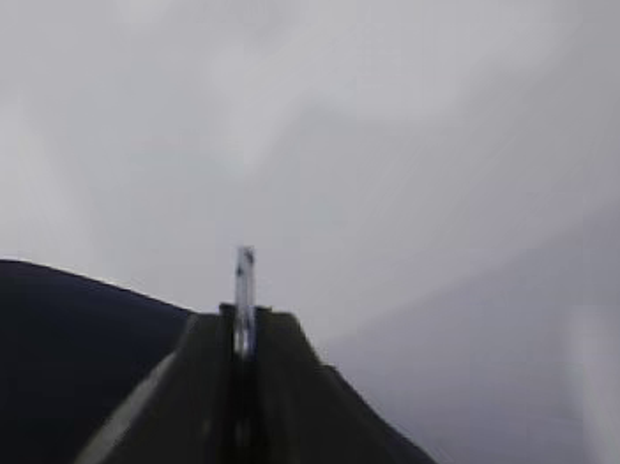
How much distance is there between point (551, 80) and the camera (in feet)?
1.27

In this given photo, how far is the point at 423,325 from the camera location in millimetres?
356

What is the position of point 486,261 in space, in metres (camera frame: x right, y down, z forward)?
(0.071, 0.012, 0.359)

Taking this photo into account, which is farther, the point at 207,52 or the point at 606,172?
the point at 207,52

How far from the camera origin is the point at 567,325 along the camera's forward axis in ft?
1.10

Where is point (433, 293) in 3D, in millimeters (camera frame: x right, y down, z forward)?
(50, 25, 361)

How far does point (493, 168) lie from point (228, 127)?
0.14 metres

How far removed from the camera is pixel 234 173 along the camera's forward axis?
0.43 m

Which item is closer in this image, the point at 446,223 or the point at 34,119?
the point at 446,223

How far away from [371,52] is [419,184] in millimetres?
85

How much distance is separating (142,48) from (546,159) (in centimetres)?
25.1

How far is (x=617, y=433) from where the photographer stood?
31.2 cm

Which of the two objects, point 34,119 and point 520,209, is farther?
point 34,119

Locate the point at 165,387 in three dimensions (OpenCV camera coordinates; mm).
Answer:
(-16, 17, 96)

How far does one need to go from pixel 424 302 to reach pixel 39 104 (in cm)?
28.2

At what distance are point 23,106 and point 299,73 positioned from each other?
0.19 m

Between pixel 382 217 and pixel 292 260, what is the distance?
45mm

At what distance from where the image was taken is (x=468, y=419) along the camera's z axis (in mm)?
333

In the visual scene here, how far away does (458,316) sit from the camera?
353mm

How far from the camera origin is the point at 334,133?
16.48 inches

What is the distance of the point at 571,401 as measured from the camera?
322 mm
